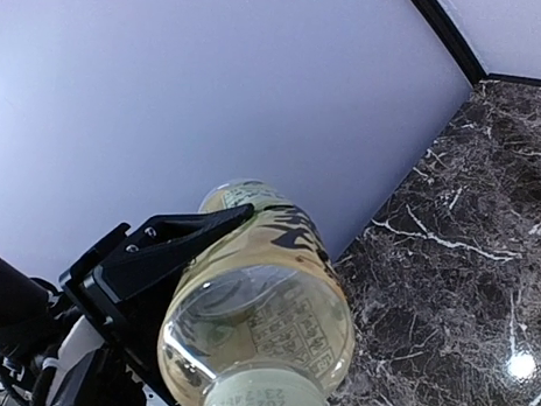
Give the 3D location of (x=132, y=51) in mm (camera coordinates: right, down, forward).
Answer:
(-202, -224, 537)

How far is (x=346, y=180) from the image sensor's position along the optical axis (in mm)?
695

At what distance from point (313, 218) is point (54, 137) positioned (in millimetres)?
450

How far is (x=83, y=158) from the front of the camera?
1.835ft

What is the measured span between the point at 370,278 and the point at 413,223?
109 mm

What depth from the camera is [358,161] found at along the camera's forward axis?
0.691 m

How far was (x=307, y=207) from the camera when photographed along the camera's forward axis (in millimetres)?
689

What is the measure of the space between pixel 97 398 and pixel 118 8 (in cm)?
54.6

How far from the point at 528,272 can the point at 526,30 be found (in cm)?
38.2

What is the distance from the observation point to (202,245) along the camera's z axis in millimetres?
178

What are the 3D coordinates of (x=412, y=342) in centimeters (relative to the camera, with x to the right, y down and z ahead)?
(18.2, 17.7, 46.8)

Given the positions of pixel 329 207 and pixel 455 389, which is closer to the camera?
pixel 455 389

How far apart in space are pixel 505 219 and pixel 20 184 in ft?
2.309

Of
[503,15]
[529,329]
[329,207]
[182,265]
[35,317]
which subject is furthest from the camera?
[329,207]

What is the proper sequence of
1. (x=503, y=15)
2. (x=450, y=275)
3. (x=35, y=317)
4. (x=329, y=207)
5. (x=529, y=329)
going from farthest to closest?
(x=329, y=207)
(x=503, y=15)
(x=450, y=275)
(x=529, y=329)
(x=35, y=317)

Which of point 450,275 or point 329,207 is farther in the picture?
point 329,207

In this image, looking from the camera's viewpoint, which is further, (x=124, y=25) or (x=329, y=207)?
(x=329, y=207)

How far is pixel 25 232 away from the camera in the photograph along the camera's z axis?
560 millimetres

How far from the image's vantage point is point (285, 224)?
161 millimetres

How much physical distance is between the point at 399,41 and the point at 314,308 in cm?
65.6

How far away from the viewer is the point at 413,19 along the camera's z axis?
2.113 feet

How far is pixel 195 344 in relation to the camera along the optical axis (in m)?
0.112

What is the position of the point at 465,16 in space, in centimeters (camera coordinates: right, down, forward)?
(34.1, -33.3, 59.7)
